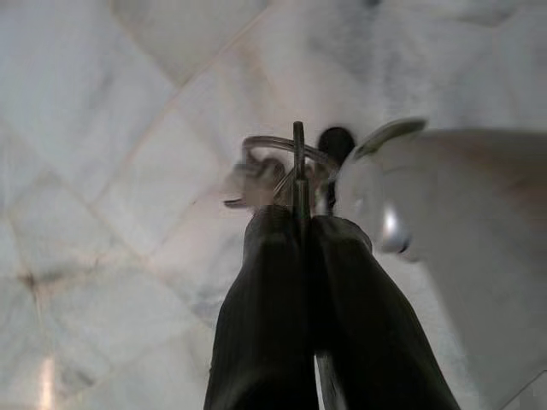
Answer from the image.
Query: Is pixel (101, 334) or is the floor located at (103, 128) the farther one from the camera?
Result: pixel (101, 334)
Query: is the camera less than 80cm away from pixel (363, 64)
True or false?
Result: true
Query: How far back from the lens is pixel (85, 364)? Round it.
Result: 73cm
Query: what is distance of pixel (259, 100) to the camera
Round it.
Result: 58cm
